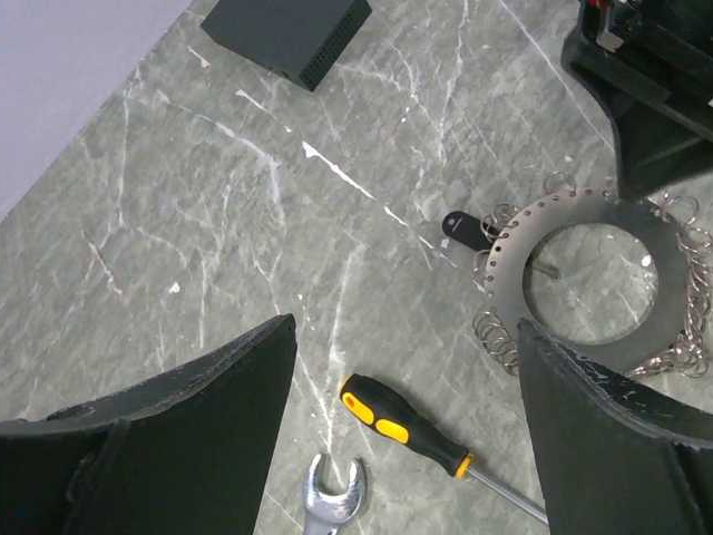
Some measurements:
Input: Rotate the picture so its right edge becomes the top. Is the silver wrench at pixel [329, 509] now above or below the screwdriver shaft at pixel [492, 484]?
Output: Below
Input: A cursor meant for the screwdriver shaft at pixel [492, 484] was placed on the silver wrench at pixel [329, 509] by mistake. Which direction, as seen in this photo, corrects it: left or right?
Output: Right
